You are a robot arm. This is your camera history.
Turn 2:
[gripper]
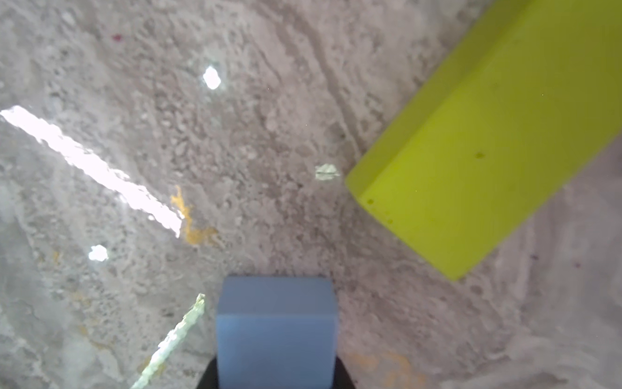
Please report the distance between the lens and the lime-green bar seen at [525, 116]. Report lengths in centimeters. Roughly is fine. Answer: 6cm
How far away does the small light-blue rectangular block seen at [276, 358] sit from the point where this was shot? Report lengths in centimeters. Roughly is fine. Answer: 7cm
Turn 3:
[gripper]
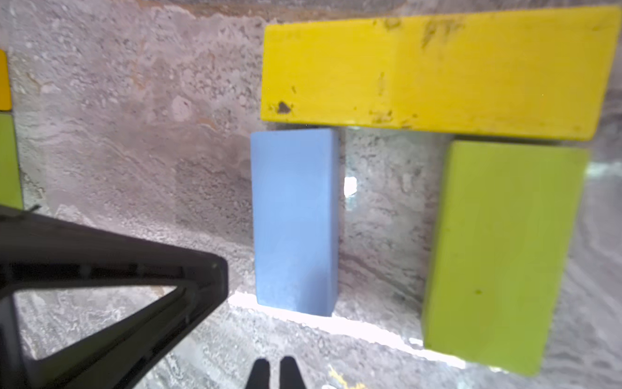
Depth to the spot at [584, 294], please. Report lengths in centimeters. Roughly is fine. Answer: 10cm
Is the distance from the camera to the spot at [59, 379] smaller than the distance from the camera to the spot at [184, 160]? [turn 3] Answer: yes
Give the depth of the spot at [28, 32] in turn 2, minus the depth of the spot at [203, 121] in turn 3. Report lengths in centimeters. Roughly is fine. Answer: -7cm
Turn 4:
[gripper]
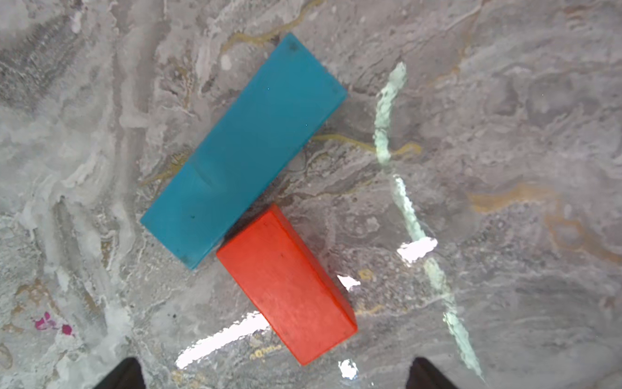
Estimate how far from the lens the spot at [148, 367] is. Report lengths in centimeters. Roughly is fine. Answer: 15cm
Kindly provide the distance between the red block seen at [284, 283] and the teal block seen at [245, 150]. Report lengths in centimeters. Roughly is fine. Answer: 5cm
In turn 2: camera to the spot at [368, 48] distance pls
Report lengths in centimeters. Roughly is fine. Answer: 7cm
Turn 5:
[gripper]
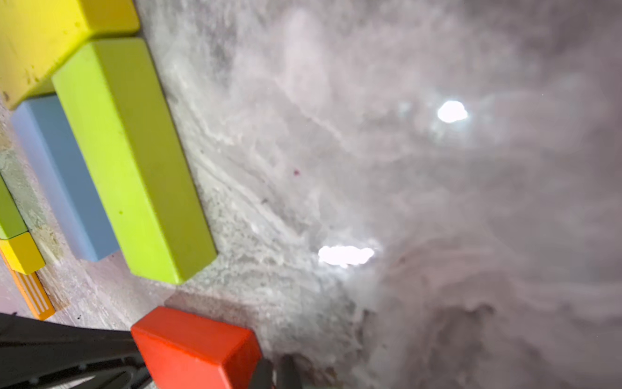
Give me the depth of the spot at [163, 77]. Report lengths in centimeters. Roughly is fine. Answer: 8cm
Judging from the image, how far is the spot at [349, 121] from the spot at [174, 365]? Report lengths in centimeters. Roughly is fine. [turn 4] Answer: 14cm
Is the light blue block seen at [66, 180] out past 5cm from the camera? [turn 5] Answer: yes
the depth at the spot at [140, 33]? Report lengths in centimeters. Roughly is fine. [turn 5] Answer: 8cm
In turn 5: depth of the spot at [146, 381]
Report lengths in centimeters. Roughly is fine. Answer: 13cm
